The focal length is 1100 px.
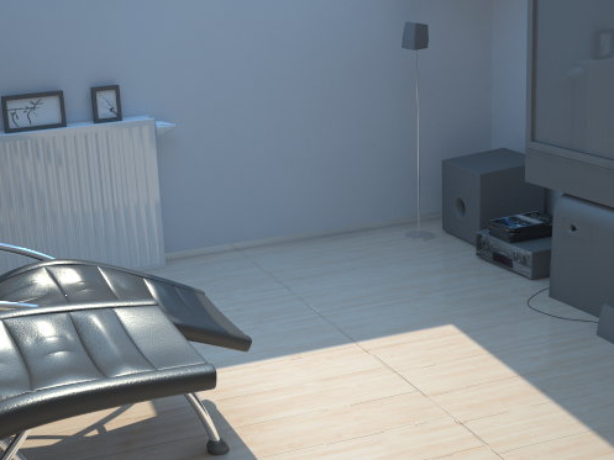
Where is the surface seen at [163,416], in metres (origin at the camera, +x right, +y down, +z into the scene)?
(-0.53, 0.69, 4.01)

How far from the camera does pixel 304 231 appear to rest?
241 inches

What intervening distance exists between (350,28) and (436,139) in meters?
0.85

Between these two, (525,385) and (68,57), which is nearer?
(525,385)

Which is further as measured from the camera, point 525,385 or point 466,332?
point 466,332

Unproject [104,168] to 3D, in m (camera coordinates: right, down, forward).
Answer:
(-1.02, -0.31, 5.48)

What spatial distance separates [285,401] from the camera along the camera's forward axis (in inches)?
161

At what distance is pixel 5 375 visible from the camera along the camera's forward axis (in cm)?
269

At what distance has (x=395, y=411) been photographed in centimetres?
399

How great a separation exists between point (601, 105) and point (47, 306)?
8.64 ft

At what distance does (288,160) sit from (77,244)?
1.25 m

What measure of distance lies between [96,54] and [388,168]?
1789mm

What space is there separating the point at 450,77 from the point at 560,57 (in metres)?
1.45

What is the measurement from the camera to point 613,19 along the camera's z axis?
4.51m

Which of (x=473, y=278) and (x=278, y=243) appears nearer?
(x=473, y=278)

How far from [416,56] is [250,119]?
3.10ft

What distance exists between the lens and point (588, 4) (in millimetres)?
4627

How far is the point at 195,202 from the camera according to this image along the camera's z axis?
19.2 ft

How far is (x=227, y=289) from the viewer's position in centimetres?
537

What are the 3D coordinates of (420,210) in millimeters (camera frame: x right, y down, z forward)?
(658, -115, 6391)

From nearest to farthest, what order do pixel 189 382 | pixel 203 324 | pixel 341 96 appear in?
pixel 189 382 < pixel 203 324 < pixel 341 96

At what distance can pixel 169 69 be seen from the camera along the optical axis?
5615mm

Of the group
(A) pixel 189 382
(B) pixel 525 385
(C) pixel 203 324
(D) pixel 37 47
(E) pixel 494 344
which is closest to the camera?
(A) pixel 189 382
